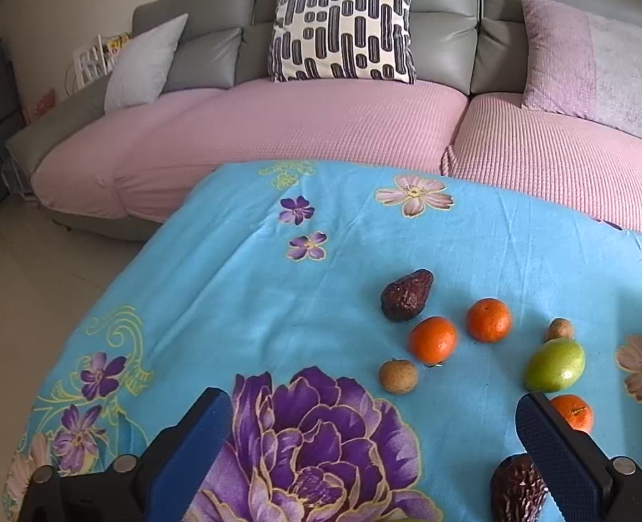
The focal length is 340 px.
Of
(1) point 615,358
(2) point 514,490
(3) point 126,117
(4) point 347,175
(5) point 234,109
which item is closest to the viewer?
(2) point 514,490

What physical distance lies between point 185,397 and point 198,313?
83 mm

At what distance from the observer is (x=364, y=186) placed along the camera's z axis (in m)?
0.406

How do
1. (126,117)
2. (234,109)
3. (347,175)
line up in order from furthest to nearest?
1. (126,117)
2. (234,109)
3. (347,175)

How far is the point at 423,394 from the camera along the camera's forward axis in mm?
219

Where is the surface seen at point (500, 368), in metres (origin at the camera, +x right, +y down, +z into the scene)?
(0.134, 0.080, 0.222)

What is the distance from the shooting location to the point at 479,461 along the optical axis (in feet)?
0.570

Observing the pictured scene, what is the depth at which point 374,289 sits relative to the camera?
0.294 meters

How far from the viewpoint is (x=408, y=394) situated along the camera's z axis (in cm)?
22.1

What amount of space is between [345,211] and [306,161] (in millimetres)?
137

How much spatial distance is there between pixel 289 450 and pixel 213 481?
59 mm

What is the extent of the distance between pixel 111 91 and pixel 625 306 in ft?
5.516

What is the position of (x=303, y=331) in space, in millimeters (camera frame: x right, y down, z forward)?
(-15, 57, 271)

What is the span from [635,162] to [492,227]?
0.419 meters

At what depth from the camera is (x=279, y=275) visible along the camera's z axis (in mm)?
319

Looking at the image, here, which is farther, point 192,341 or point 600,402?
point 192,341

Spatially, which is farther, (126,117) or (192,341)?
(126,117)

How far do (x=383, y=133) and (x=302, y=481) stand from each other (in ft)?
1.698

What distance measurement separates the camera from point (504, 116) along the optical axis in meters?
0.578

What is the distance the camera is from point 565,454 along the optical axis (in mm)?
60

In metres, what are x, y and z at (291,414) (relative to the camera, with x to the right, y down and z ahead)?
(-0.023, 0.105, 0.219)

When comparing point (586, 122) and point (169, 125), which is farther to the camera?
point (169, 125)

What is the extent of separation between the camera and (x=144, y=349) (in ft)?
0.893
